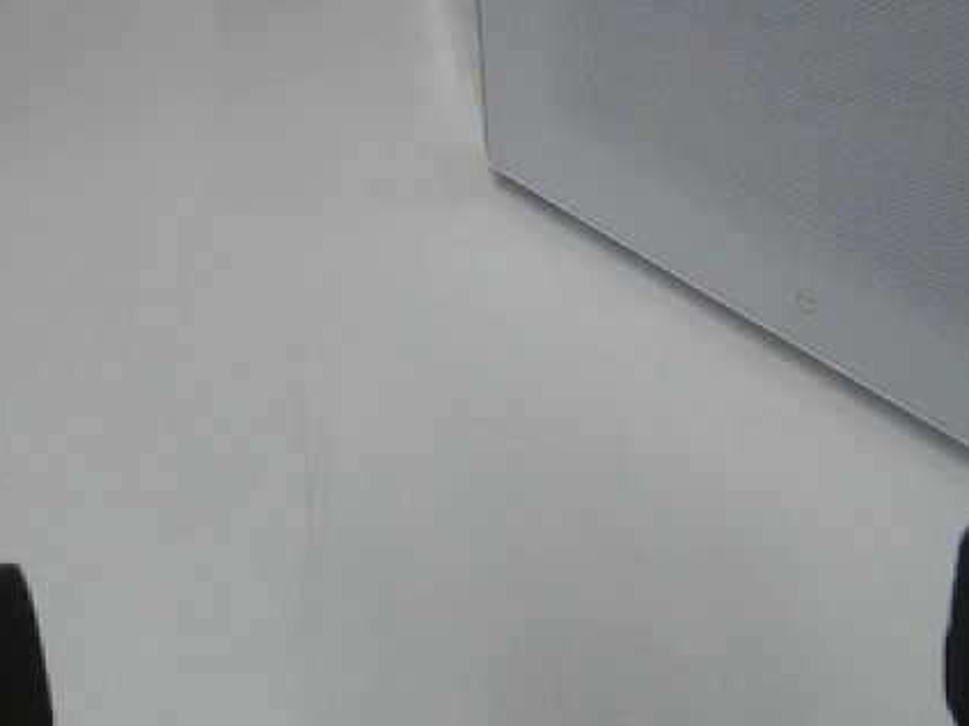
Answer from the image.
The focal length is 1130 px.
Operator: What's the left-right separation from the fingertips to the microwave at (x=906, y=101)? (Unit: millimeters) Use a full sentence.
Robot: The lateral offset of the microwave at (x=906, y=101) from the gripper fingertips is 124 millimeters to the right.
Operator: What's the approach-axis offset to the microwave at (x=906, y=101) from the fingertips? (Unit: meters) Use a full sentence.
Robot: The approach-axis offset between the TCP and the microwave at (x=906, y=101) is 0.240 meters.
